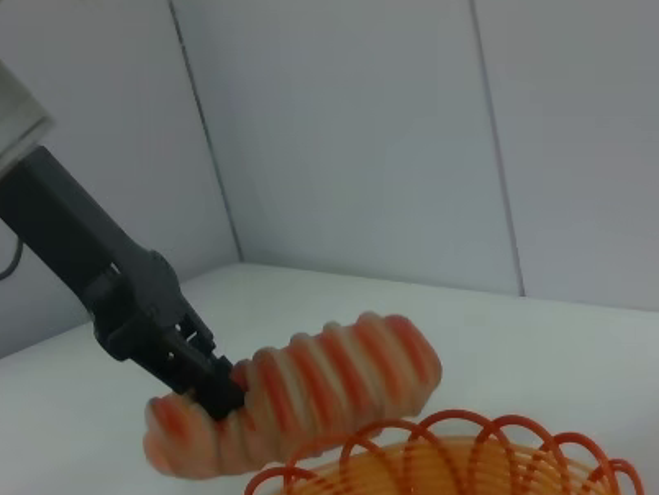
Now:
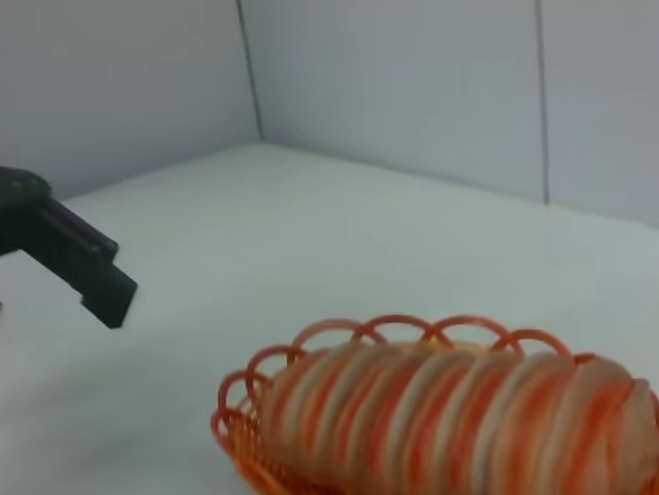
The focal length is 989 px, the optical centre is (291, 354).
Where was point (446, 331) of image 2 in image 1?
[432, 429]
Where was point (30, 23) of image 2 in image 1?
hidden
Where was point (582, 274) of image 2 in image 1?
[564, 363]
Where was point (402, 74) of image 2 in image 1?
[372, 187]
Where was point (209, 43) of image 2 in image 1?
[186, 174]
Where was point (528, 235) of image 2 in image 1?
[508, 329]
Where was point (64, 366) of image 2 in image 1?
out of view
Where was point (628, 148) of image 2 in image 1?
[593, 239]
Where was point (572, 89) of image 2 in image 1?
[534, 188]
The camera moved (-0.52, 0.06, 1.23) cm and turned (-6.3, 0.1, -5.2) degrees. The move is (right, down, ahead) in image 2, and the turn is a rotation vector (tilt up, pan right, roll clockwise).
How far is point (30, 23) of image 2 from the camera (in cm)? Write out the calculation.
In image 1: hidden, so can't triangulate
Depth ≈ 89.0 cm
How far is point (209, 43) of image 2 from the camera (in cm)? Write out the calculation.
In image 1: (186, 174)
Lens distortion: small
With the camera's turn undone = (186, 174) rotated by (6.3, -0.1, 5.2) degrees = (204, 50)
Parallax in y = 50 - 43 = 7 px, too small to triangulate
Depth ≈ 97.4 cm
